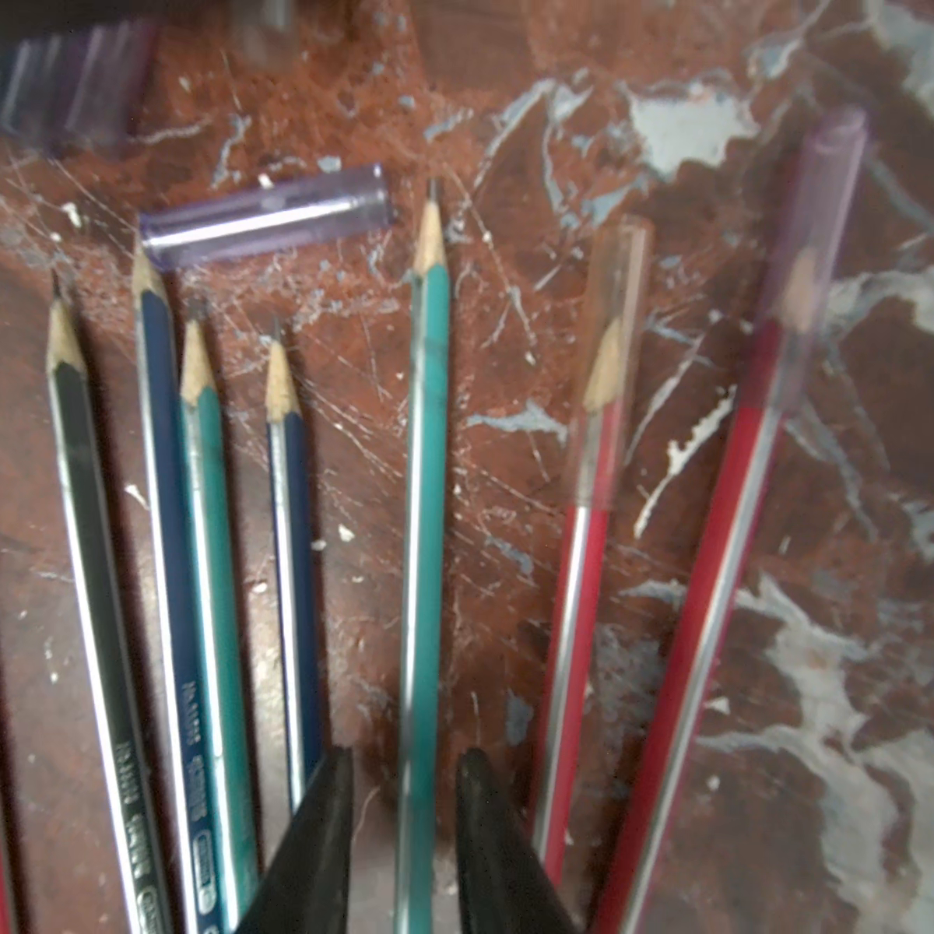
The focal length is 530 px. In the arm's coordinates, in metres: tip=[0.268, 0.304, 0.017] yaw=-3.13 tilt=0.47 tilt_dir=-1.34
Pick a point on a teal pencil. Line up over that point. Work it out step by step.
Teal pencil: at (423, 500)
Going straight down, the gripper lands at: (408, 756)
Gap right in the image ≈ 0.003 m
Gap up in the image ≈ 0.045 m
Image right, in the arm's axes = (cos(yaw), sin(yaw)) = (cos(-3.13), sin(-3.13)) = (-1.000, -0.012)
Image up, in the arm's axes = (-sin(yaw), cos(yaw)) = (0.012, -1.000)
Move = gap right × image right + gap up × image up = 0.003 × (-1.000, -0.012) + 0.045 × (0.012, -1.000) = (-0.002, -0.045) m
Target = tip + move = (0.268, 0.304) + (-0.002, -0.045) = (0.266, 0.259) m
Distance to move = √((-0.002)² + (-0.045)²) = 0.045 m
Already lined up (within 0.02 m)? 0.045 ≥ 0.02, so no
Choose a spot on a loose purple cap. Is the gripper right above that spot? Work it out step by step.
Loose purple cap: at (263, 215)
Going straight down, the gripper lands at: (408, 756)
Gap right in the image ≈ -0.026 m
Gap up in the image ≈ 0.093 m
Image right, in the arm's axes = (cos(yaw), sin(yaw)) = (cos(-3.13), sin(-3.13)) = (-1.000, -0.012)
Image up, in the arm's axes = (-sin(yaw), cos(yaw)) = (0.012, -1.000)
Move = gap right × image right + gap up × image up = -0.026 × (-1.000, -0.012) + 0.093 × (0.012, -1.000) = (0.027, -0.093) m
Target = tip + move = (0.268, 0.304) + (0.027, -0.093) = (0.295, 0.211) m
Distance to move = √(0.027² + (-0.093)²) = 0.097 m
Lined up (within 0.02 m)? 0.097 ≥ 0.02, so no
